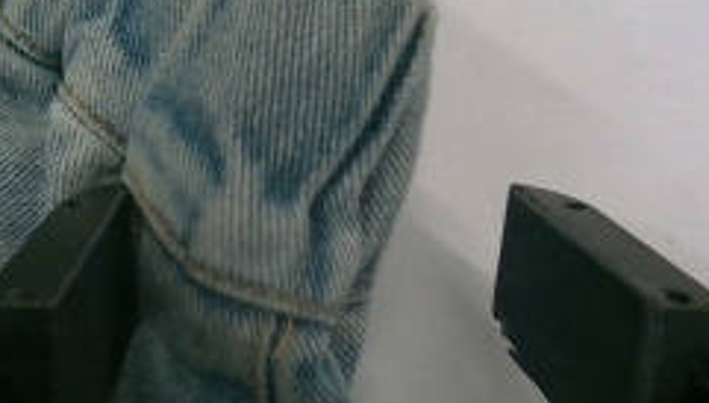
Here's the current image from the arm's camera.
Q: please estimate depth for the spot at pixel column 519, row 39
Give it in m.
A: Around 0.149 metres.
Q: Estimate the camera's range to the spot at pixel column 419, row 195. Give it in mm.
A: Depth: 134 millimetres.
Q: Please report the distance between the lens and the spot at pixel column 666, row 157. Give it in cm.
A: Somewhere near 13.6 centimetres.
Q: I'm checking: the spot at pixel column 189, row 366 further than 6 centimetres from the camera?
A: Yes.
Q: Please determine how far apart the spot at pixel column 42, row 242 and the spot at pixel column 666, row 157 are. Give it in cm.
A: About 11.8 centimetres.
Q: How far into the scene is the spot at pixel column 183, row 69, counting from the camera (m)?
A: It's 0.088 metres away.
